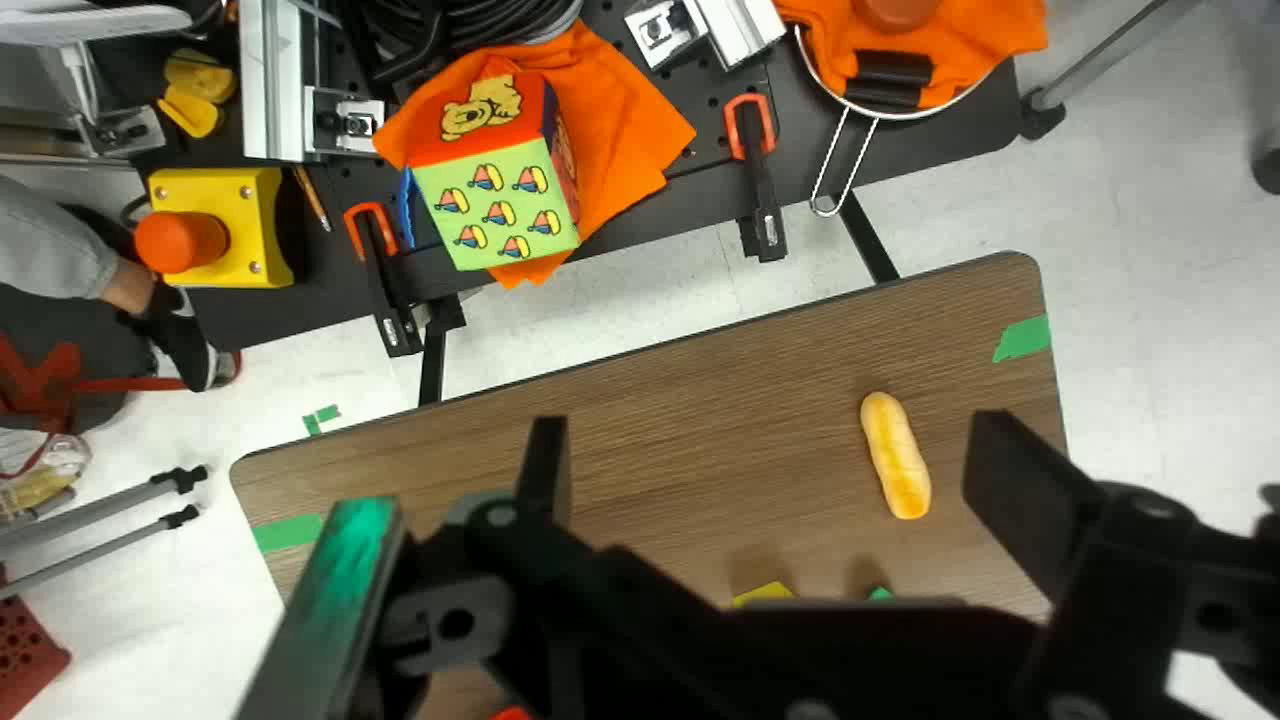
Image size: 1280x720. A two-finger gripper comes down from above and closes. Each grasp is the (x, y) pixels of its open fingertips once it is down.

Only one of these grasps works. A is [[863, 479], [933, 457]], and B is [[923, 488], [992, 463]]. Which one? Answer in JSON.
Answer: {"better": "A", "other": "finger_hits_object"}

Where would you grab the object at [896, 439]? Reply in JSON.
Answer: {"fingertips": [[857, 464], [926, 438]]}

